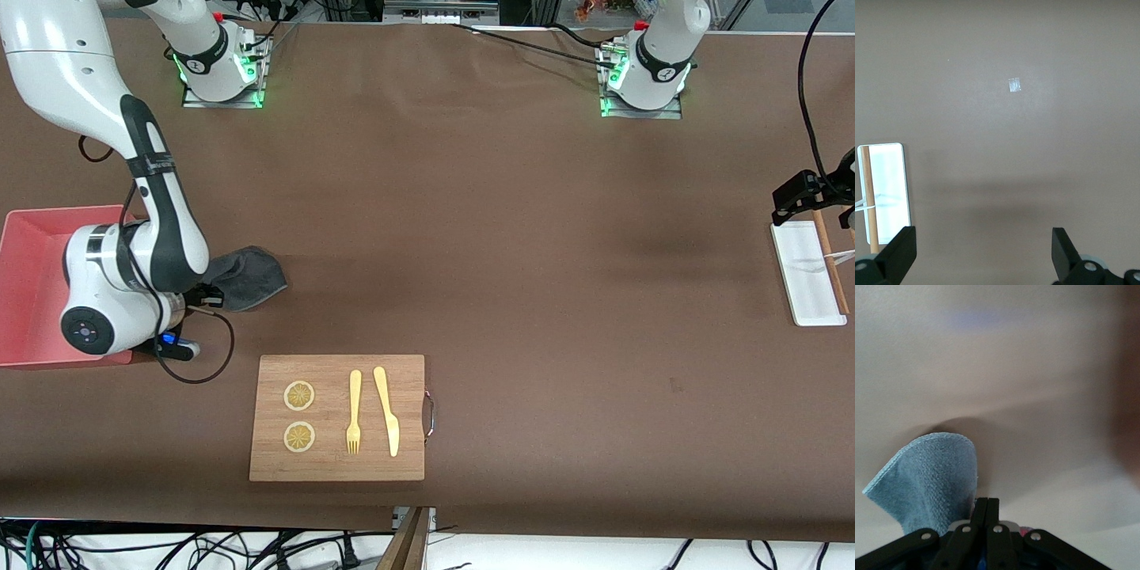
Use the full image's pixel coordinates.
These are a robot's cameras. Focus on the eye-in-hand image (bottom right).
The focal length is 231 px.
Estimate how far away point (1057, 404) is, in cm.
20.5
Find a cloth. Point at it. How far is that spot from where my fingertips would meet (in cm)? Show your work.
Where the fingertips would meet: at (989, 511), depth ≈ 16.4 cm
Cloth: at (929, 477), depth ≈ 17.0 cm
Forward = object depth - fingertip depth = 17.0 - 16.4 = 0.6 cm
Right of the fingertips ≈ -4.5 cm
Down from the fingertips ≈ -2.3 cm
Straight-line distance = sqrt(forward^2 + right^2 + down^2) = sqrt(0.6^2 + (-4.5)^2 + (-2.3)^2) = 5.1 cm
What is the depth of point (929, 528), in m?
0.116
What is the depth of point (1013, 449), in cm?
22.9
